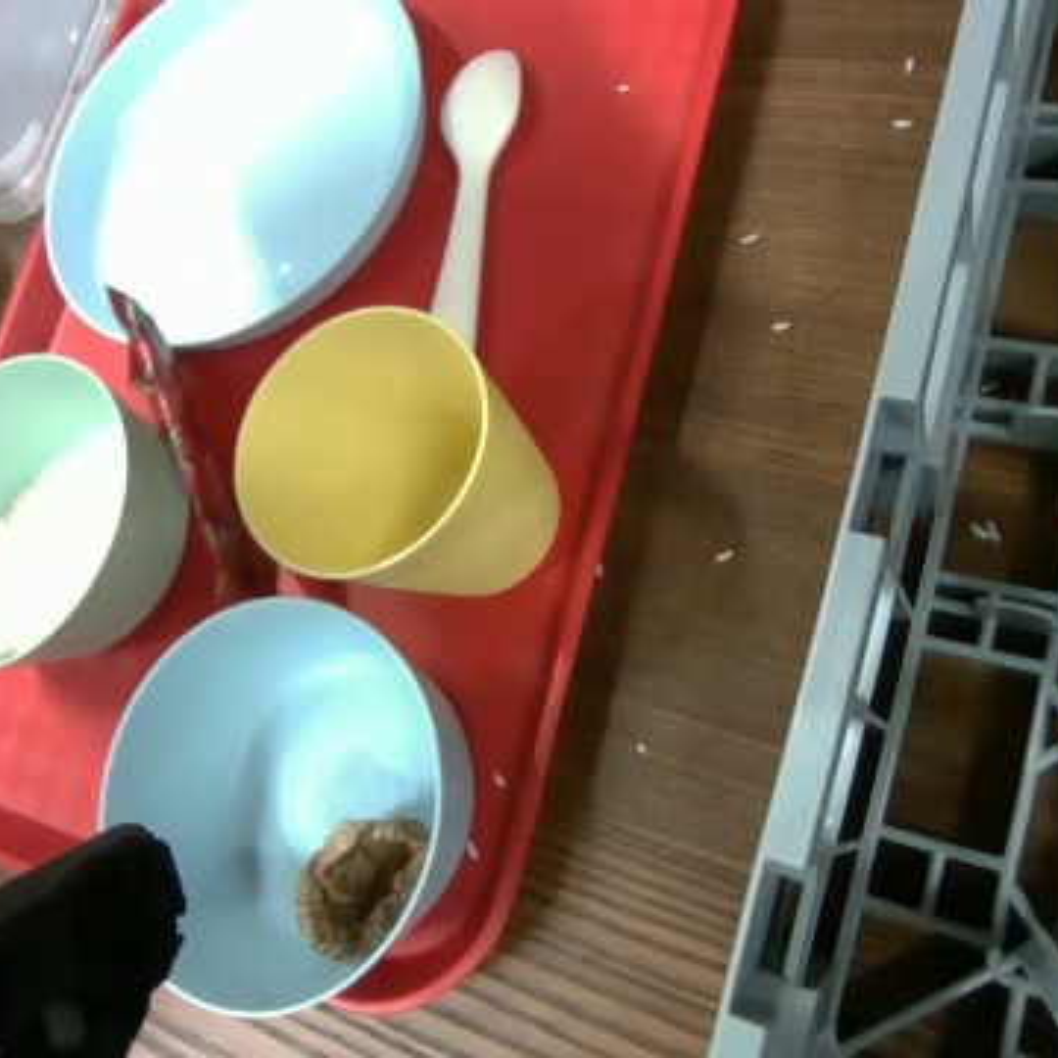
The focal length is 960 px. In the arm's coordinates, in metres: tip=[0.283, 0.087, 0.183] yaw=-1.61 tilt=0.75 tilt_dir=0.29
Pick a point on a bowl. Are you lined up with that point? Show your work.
Bowl: pixel (36, 409)
Going straight down, the gripper lands at: (760, 837)
Offset right in the image ≈ -0.291 m
Offset up in the image ≈ 0.150 m
Image right, in the arm's axes = (cos(yaw), sin(yaw)) = (cos(-1.61), sin(-1.61)) = (-0.039, -0.999)
Image up, in the arm's axes = (-sin(yaw), cos(yaw)) = (0.999, -0.039)
Move = offset right * image right + offset up * image up = -0.291 * (-0.039, -0.999) + 0.150 * (0.999, -0.039) = (0.161, 0.285) m
New position = tip + move = (0.283, 0.087) + (0.161, 0.285) = (0.444, 0.372) m
Length of the move = sqrt(0.161^2 + 0.285^2) = 0.327 m
Lined up (within 0.02 m)? 0.327 >= 0.02, so no
